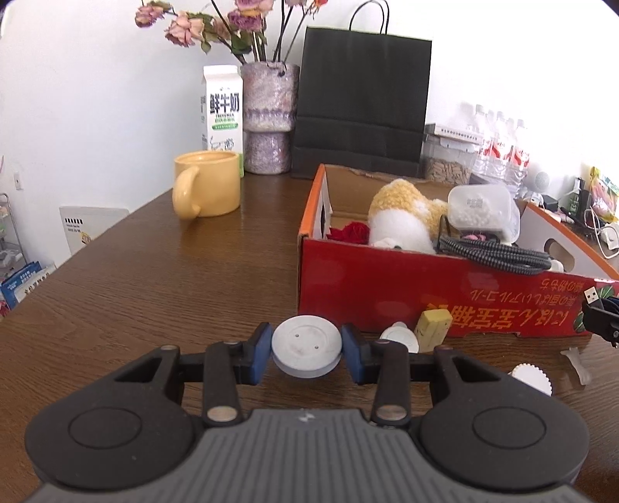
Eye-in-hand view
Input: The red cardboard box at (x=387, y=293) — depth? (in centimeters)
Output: 18.0 centimeters
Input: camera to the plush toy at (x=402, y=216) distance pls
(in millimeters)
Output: 238 millimeters
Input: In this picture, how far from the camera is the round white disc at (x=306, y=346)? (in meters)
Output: 0.130 meters
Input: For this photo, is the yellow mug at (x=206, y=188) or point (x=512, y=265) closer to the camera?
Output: point (x=512, y=265)
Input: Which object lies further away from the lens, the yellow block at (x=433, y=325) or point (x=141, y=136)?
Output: point (x=141, y=136)
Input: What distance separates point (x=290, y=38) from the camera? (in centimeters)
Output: 51.1 centimeters
